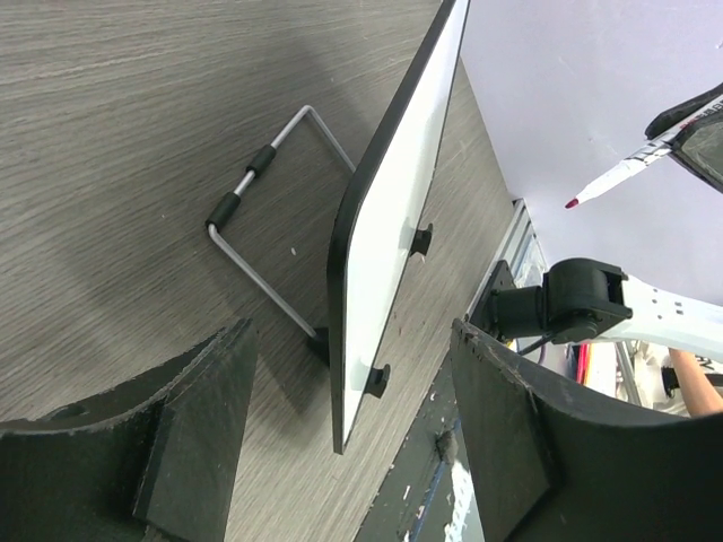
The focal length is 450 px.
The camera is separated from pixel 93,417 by 0.067 m.
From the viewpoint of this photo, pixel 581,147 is 0.696 m away.
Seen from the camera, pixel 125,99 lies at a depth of 0.231 m.
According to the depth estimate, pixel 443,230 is 0.507 m from the camera.
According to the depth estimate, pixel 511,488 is 0.089 m from the camera.
